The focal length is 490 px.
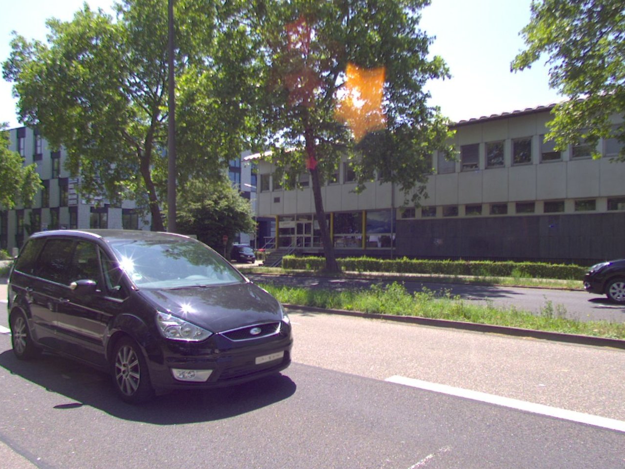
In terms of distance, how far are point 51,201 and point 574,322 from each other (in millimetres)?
70517

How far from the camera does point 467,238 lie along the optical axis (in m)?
29.3

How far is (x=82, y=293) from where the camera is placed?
5.36 metres

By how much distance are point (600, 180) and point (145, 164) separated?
25.9 meters

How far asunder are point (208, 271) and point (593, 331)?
19.0ft

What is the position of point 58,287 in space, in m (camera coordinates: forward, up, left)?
(5.50, -0.58, 2.84)

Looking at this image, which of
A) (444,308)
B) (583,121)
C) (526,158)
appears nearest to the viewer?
(444,308)

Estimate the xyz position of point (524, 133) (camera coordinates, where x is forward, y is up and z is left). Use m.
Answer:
(26.76, 5.37, -11.59)

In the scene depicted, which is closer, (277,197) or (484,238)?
(484,238)

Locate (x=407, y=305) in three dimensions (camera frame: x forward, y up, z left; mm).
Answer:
(9832, -1383, -1908)

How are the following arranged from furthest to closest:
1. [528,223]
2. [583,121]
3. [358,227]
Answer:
[358,227] > [528,223] > [583,121]

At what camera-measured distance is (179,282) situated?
5691mm

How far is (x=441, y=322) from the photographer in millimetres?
8799

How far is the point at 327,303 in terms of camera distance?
10927 mm

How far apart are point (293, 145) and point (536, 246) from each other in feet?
46.7

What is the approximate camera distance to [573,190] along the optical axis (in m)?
25.0

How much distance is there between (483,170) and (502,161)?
3668mm

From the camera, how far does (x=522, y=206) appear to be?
29098 mm

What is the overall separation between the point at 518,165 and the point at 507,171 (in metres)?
0.65

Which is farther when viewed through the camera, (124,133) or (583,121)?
(124,133)

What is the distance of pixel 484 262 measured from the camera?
28605 mm

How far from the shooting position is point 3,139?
61.2 m
